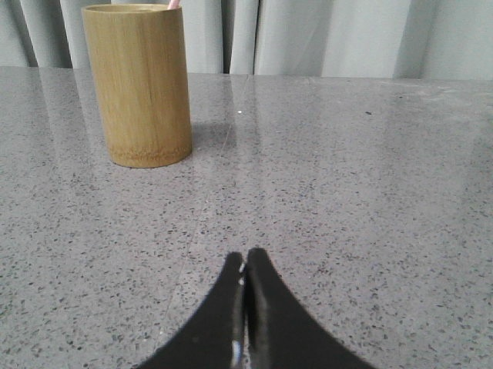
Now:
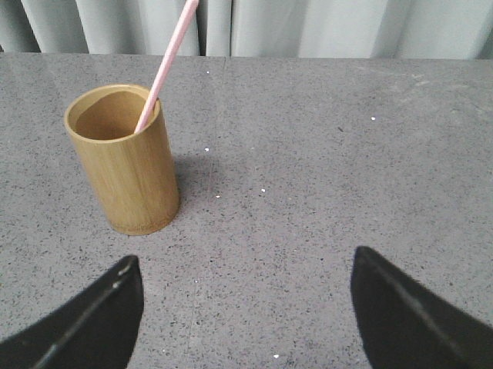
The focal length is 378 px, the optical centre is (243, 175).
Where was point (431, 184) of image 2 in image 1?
[478, 147]
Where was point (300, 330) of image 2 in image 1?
[334, 245]
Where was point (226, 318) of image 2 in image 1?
[239, 231]
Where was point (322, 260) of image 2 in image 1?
[357, 193]
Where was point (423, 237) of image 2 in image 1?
[479, 181]
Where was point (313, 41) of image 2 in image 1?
[334, 66]
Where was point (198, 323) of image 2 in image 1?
[203, 233]
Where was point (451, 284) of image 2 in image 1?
out of view
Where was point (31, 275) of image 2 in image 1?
[12, 190]
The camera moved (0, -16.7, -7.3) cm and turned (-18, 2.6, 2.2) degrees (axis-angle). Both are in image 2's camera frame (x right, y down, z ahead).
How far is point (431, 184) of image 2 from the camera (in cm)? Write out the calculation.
Match in image 1: (478, 147)
Lens distortion: small
Corrected for the turn = (478, 147) rotated by (18, -2.6, -2.2) degrees = (469, 14)
Parallax in y = 14 - 184 = -170 px
Pixels from centre = 14 - 175 = -161 px
Depth = (focal length * move down - pixels from centre * move ahead) / parallax = (378 * (-16.7) - (-161) * (-7.3)) / (-170) = (-6312.6 - 1175.3) / (-170) = -7487.9 / (-170) = 44.0 cm
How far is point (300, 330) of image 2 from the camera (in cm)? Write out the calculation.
Match in image 1: (334, 245)
Lens distortion: small
Corrected for the turn = (334, 245) rotated by (18, -2.6, -2.2) degrees = (316, 122)
Parallax in y = 122 - 330 = -208 px
Pixels from centre = 122 - 175 = -53 px
Depth = (focal length * move down - pixels from centre * move ahead) / parallax = (378 * (-16.7) - (-53) * (-7.3)) / (-208) = (-6312.6 - 386.9) / (-208) = -6699.5 / (-208) = 32.2 cm
